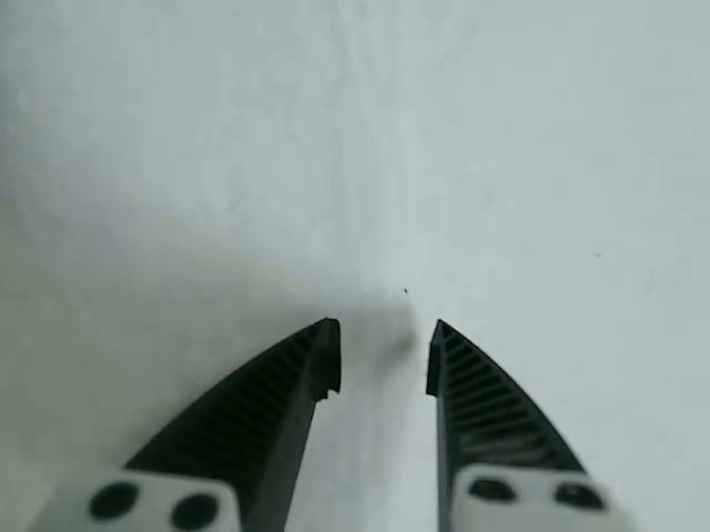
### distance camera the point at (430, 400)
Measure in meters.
~0.138 m

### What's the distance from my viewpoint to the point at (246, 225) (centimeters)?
~12.5 cm

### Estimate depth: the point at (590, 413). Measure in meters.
~0.149 m

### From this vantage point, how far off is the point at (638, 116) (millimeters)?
~143 mm

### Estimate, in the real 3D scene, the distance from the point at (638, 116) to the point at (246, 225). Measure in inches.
~4.5 in

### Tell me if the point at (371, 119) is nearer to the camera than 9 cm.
No

